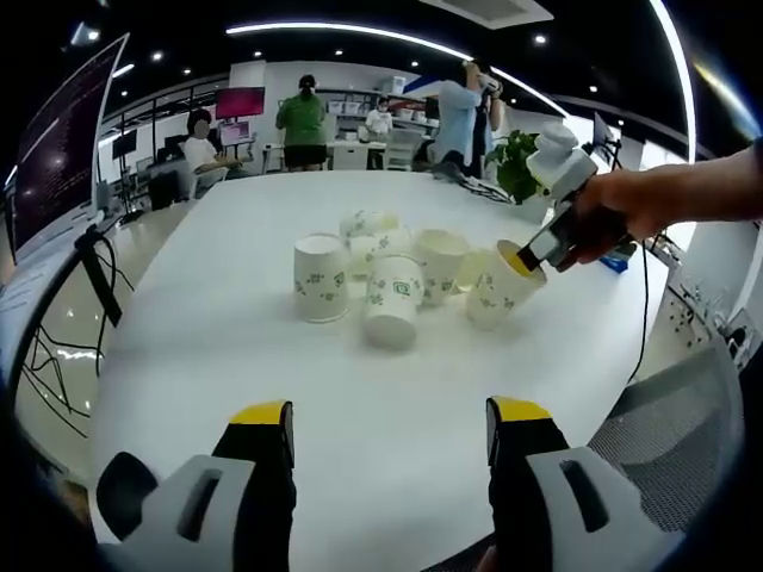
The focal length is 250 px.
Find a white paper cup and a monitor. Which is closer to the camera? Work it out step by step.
White paper cup: pixel (396, 292), depth ≈ 24.9 cm
Monitor: pixel (236, 101), depth ≈ 170.1 cm
Depths: 24.9 < 170.1
Closer: white paper cup
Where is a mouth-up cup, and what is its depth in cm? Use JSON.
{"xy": [366, 249], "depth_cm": 33.2}
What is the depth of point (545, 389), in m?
0.227
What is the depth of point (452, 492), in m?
0.143
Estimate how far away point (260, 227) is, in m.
0.486
